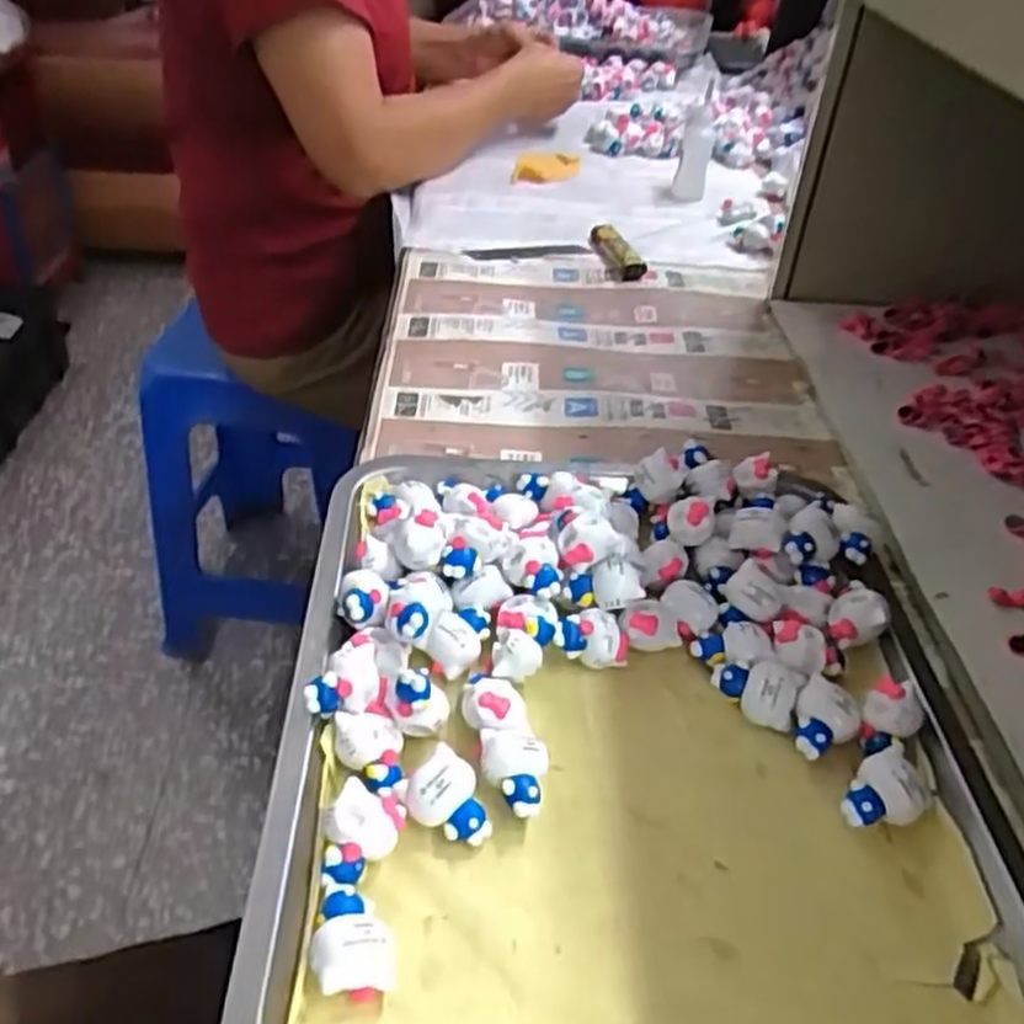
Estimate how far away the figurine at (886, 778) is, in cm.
34.7
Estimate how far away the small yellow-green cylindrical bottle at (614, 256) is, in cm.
74.2
